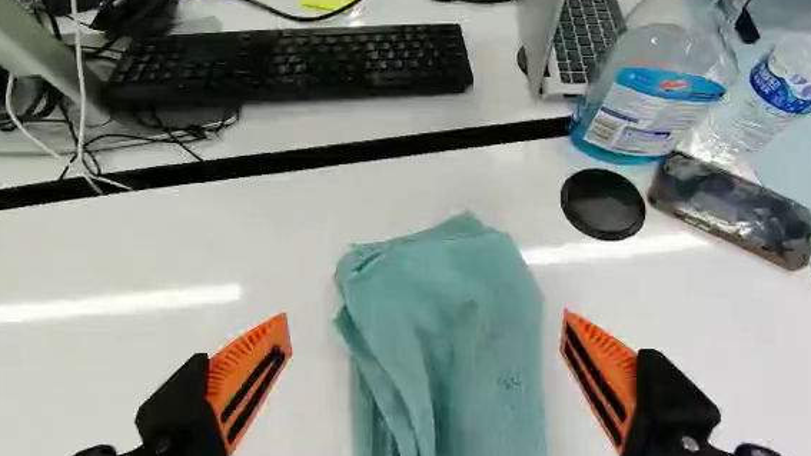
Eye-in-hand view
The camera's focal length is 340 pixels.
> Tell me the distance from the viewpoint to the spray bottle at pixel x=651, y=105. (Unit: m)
Somewhere near 0.313 metres.
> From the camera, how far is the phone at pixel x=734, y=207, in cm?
I'd say 35.7 centimetres.
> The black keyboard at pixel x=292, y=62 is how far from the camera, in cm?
I'd estimate 41.7 centimetres.
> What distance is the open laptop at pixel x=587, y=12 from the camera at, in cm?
The open laptop at pixel x=587, y=12 sits about 46.8 centimetres away.
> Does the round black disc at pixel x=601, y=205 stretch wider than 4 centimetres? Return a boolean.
True
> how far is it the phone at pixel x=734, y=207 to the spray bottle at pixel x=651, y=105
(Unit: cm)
Looks like 15.6 centimetres.
